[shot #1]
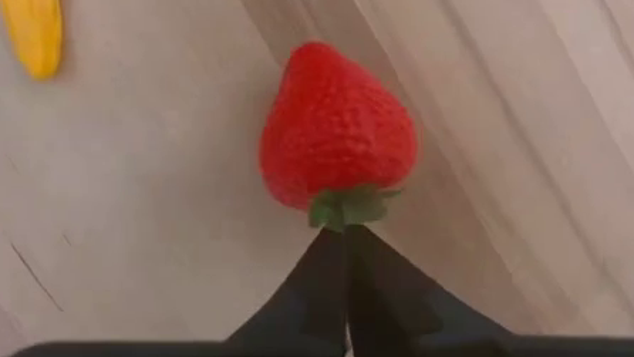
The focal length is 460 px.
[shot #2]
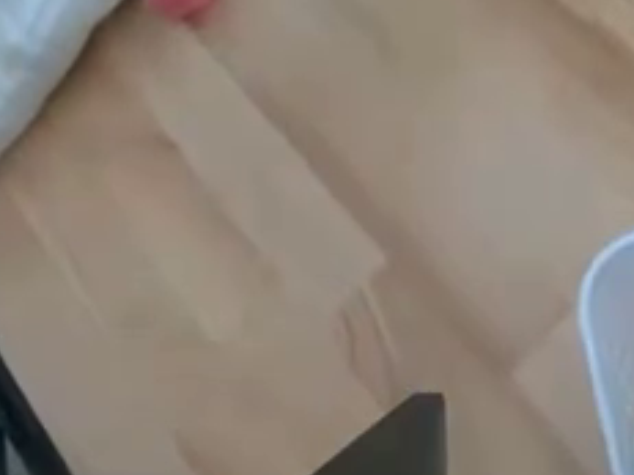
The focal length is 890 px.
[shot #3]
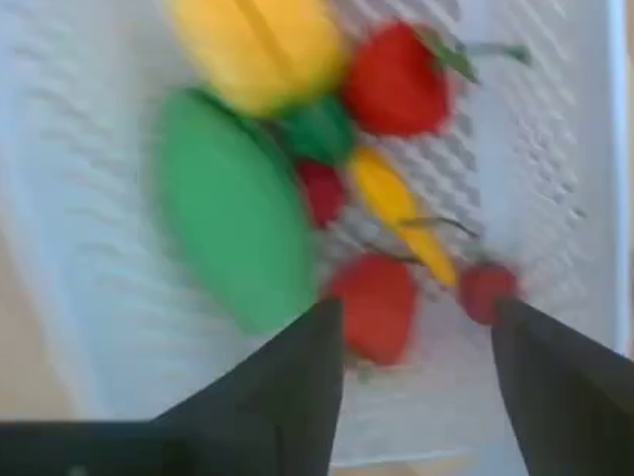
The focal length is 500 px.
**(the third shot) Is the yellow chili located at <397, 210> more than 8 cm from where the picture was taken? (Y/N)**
Y

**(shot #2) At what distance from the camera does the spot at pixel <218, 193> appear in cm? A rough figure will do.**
47 cm

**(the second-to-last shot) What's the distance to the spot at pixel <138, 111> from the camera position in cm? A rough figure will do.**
51 cm

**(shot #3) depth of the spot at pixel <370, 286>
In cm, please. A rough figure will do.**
19 cm

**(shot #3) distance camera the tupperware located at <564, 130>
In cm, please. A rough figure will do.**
19 cm

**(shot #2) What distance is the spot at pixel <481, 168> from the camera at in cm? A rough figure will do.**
40 cm

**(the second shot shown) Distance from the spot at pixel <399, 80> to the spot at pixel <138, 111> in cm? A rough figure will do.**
16 cm

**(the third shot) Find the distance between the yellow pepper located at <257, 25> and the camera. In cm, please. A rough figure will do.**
15 cm

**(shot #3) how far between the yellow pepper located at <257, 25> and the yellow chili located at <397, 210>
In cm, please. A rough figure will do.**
9 cm

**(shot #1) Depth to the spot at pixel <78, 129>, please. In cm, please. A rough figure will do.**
13 cm

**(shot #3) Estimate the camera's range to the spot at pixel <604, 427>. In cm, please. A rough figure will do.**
6 cm

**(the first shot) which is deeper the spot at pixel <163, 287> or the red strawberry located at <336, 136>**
The spot at pixel <163, 287>

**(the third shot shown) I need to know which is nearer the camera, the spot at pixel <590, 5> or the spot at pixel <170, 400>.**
The spot at pixel <590, 5>

